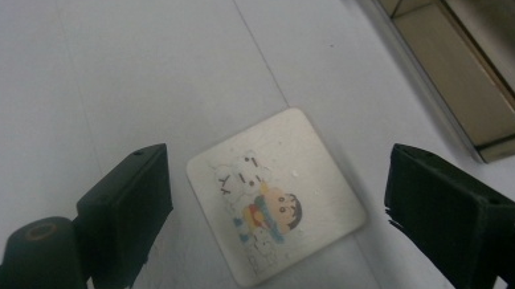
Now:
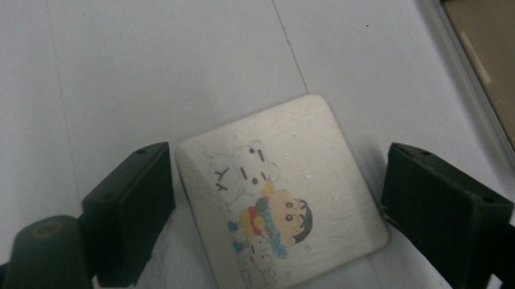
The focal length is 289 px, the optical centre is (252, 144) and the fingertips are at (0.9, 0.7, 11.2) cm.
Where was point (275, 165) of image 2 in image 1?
[267, 169]
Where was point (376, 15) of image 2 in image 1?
[338, 36]
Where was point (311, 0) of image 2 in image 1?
[283, 31]
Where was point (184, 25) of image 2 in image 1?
[183, 65]
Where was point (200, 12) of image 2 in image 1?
[194, 53]
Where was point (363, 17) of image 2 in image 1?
[327, 39]
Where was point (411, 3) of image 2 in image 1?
[366, 22]
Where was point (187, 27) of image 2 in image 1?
[185, 66]
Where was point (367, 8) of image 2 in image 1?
[330, 31]
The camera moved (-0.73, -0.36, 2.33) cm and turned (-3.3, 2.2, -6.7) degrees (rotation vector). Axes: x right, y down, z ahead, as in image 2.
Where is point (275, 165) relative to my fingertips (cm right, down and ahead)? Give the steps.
Same point in image 1: (267, 169)
Lens distortion: small
Corrected for the turn = (267, 169) rotated by (3.3, -2.2, 6.7) degrees = (254, 153)
Parallax in x = 254 - 275 = -21 px
Pixels from centre = 254 - 252 = 2 px
Depth = (focal length * move right - pixels from centre * move ahead) / parallax = (289 * (-0.73) - 2 * 2.33) / (-21) = (-210.97 - 4.66) / (-21) = -215.63 / (-21) = 10.3 cm
Right of the camera = (x - centre x) * depth / focal length = (275 - 252) * 10.3 / 289 = 0.8 cm
Down from the camera = (y - centre y) * depth / focal length = (165 - 144) * 10.3 / 289 = 0.7 cm
From the fingertips = (right, down, depth) - fingertips = (0.8, 0.7, 10.3) - (0.9, 0.7, 11.2) = (-0.1, 0.0, -0.9) cm
If I closed now, would that point be between the fingertips? yes
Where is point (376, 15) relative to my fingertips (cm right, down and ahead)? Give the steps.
Same point in image 1: (338, 36)
Lens distortion: small
Corrected for the turn = (338, 36) rotated by (3.3, -2.2, 6.7) degrees = (341, 28)
Parallax in x = 341 - 376 = -35 px
Pixels from centre = 341 - 252 = 89 px
Depth = (focal length * move right - pixels from centre * move ahead) / parallax = (289 * (-0.73) - 89 * 2.33) / (-35) = (-210.97 - 207.37) / (-35) = -418.34 / (-35) = 12.0 cm
Right of the camera = (x - centre x) * depth / focal length = (376 - 252) * 12.0 / 289 = 5.1 cm
Down from the camera = (y - centre y) * depth / focal length = (15 - 144) * 12.0 / 289 = -5.4 cm
From the fingertips = (right, down, depth) - fingertips = (5.1, -5.4, 12.0) - (0.9, 0.7, 11.2) = (4.2, -6.1, 0.8) cm
If I closed now, would that point be between the fingertips? no
